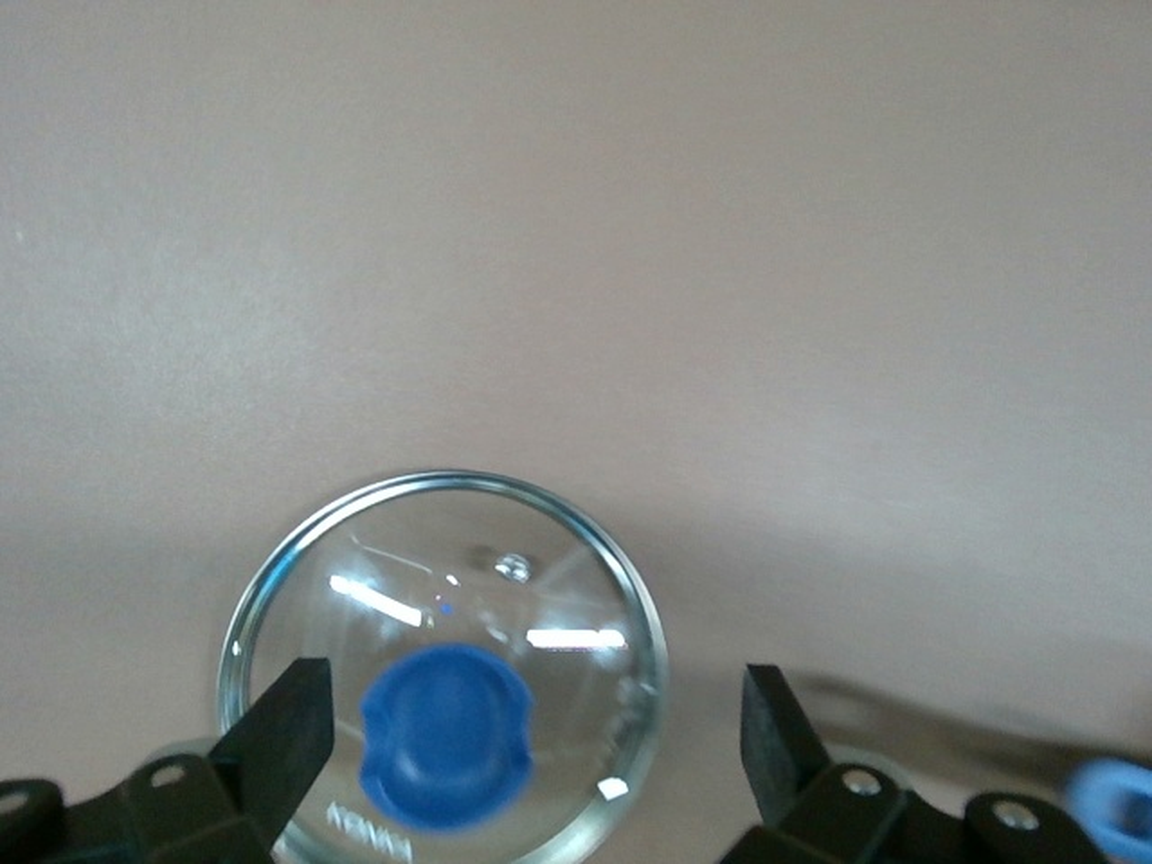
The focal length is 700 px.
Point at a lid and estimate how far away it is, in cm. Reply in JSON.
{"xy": [443, 666], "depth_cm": 22.5}
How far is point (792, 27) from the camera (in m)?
0.312
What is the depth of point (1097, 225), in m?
0.340
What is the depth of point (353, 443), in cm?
27.6
